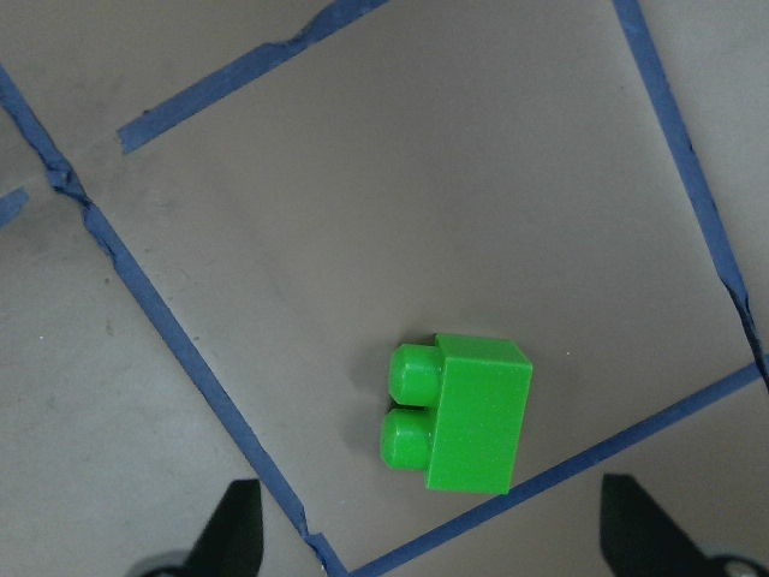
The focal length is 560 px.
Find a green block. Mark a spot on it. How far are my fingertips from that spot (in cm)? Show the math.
Where the fingertips would meet: at (428, 489), depth ≈ 16.0 cm
Green block: at (460, 390), depth ≈ 23.2 cm
Forward = object depth - fingertip depth = 23.2 - 16.0 = 7.2 cm
Right of the fingertips ≈ 1.9 cm
Down from the fingertips ≈ -1.5 cm
Straight-line distance = √(forward² + right² + down²) = √(7.2² + 1.9² + (-1.5)²) = 7.6 cm
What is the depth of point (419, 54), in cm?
22.8
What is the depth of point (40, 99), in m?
0.223
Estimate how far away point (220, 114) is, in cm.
22.9
